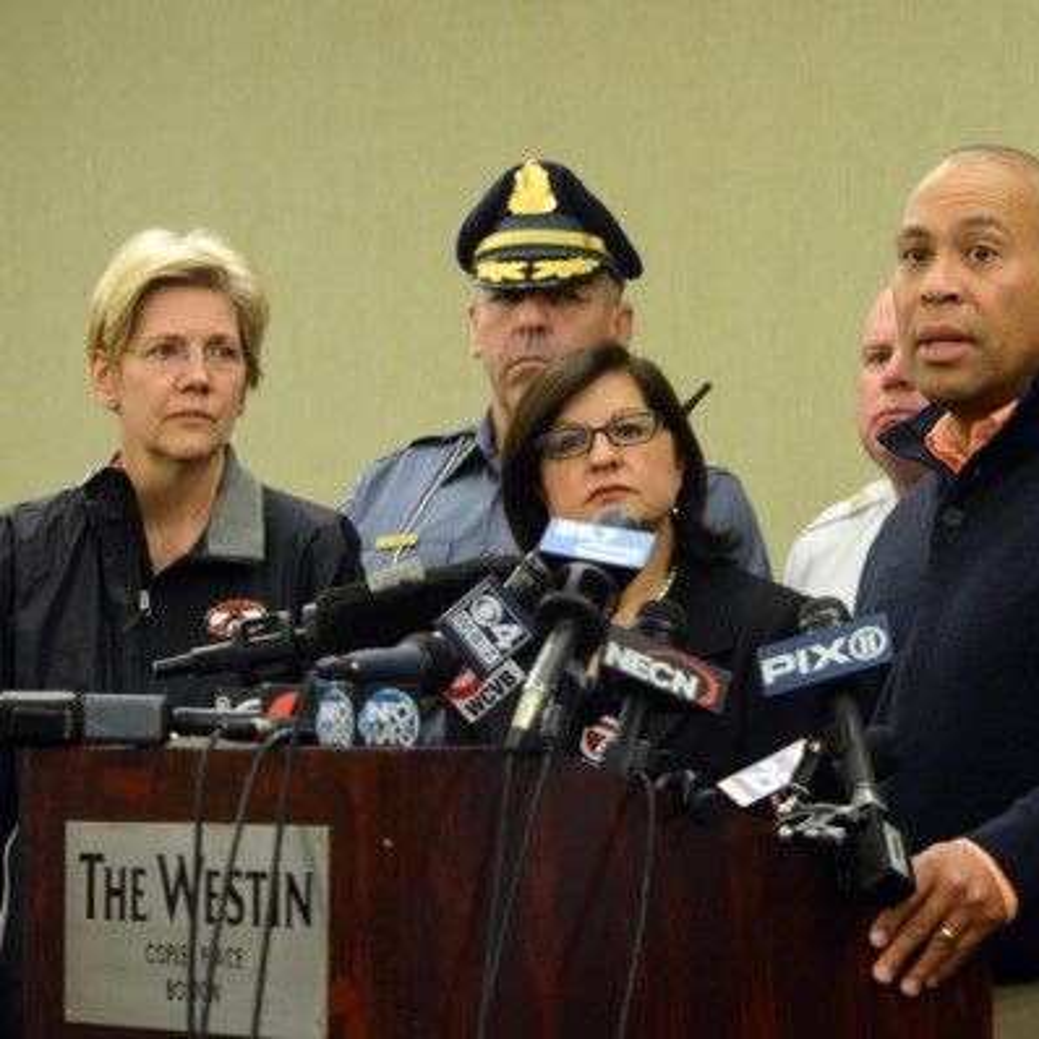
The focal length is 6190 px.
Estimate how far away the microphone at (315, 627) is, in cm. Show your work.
Edge pixels: (155, 675), (516, 565)
Actual size across the view ~ 33.5 cm
Size in the image = sqrt((516 - 155)**2 + (675 - 565)**2) = 377 px
Distance from the camera = focal length * actual size / size in the image = 6190 * 33.5 / 377 = 550.0 cm
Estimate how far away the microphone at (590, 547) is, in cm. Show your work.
Edge pixels: (541, 531), (651, 556)
Actual size across the view ~ 9.2 cm
Size in the image = sqrt((651 - 541)**2 + (556 - 531)**2) = 113 px
Distance from the camera = focal length * actual size / size in the image = 6190 * 9.2 / 113 = 504.0 cm
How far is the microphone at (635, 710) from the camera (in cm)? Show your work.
Edge pixels: (666, 598), (616, 764)
Actual size across the view ~ 14.2 cm
Size in the image = sqrt((666 - 616)**2 + (764 - 598)**2) = 173 px
Distance from the camera = focal length * actual size / size in the image = 6190 * 14.2 / 173 = 508.1 cm
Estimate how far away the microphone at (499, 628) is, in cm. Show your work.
Edge pixels: (535, 554), (468, 722)
Actual size across the view ~ 15.0 cm
Size in the image = sqrt((535 - 468)**2 + (722 - 554)**2) = 181 px
Distance from the camera = focal length * actual size / size in the image = 6190 * 15.0 / 181 = 513.0 cm
